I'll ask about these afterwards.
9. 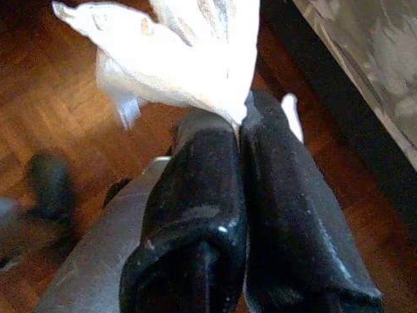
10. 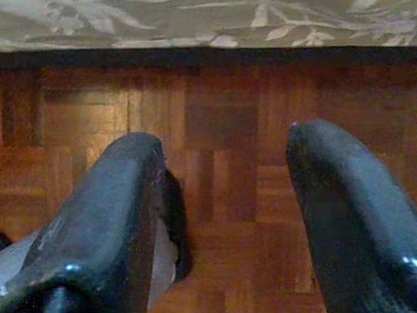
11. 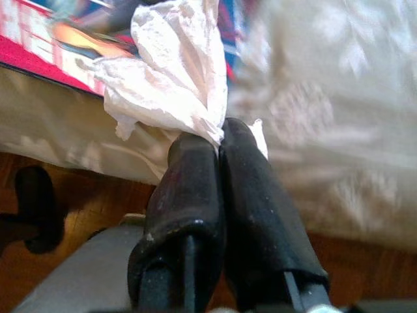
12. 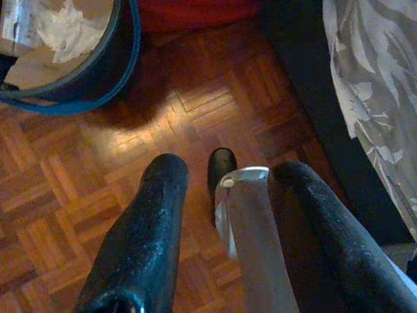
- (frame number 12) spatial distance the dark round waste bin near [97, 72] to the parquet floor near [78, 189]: 35 centimetres
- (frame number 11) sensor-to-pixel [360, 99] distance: 24 centimetres
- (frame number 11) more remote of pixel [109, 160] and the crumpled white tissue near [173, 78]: pixel [109, 160]
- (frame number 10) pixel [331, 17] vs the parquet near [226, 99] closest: pixel [331, 17]
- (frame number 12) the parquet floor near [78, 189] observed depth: 64 centimetres
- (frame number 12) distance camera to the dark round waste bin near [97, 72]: 40 centimetres
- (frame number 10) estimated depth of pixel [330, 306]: 8 centimetres
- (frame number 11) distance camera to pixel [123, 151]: 24 centimetres
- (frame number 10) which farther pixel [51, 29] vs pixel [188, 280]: pixel [188, 280]
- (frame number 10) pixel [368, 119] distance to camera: 67 centimetres
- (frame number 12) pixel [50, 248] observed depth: 64 centimetres
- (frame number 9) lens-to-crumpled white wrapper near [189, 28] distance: 9 centimetres
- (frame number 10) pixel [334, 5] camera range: 39 centimetres
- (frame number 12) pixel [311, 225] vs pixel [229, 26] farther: pixel [229, 26]
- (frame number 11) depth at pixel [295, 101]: 23 centimetres
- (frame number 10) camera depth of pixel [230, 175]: 69 centimetres
